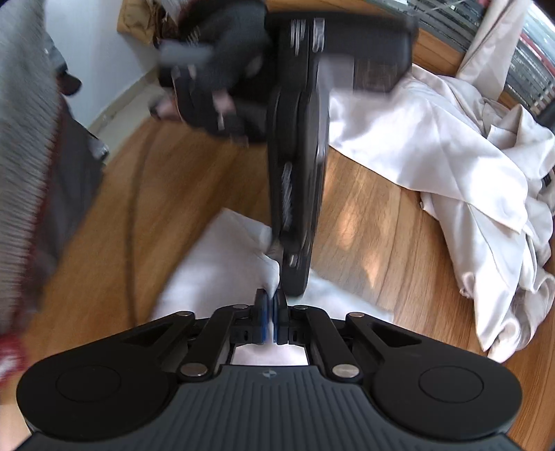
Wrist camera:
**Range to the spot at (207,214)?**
247 millimetres

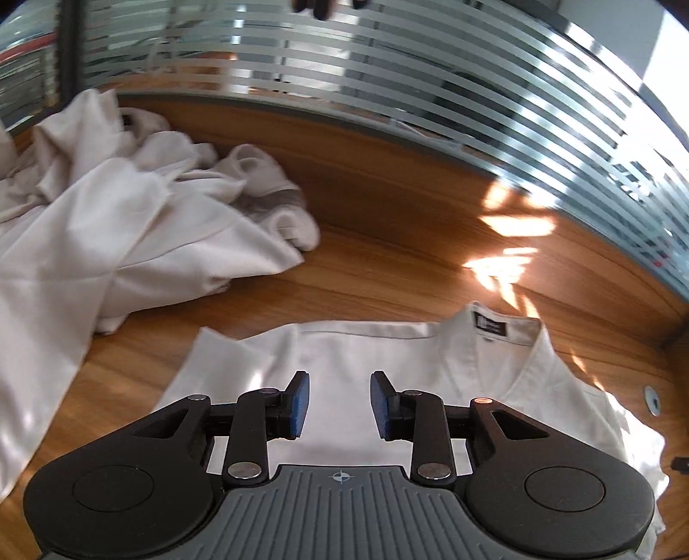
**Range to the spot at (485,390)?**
281 millimetres

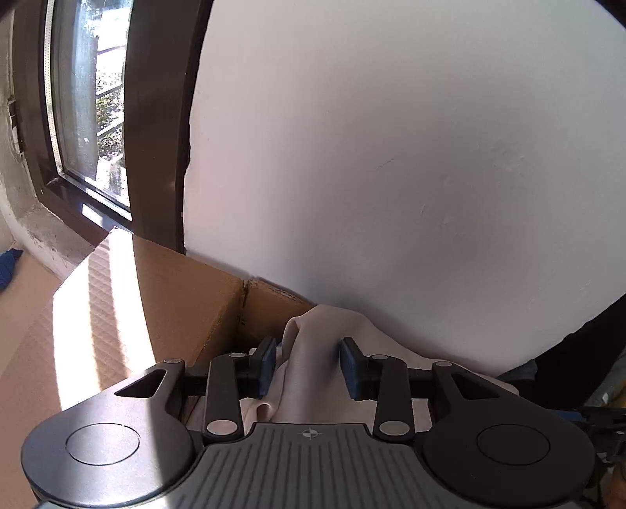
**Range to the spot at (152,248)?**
188 millimetres

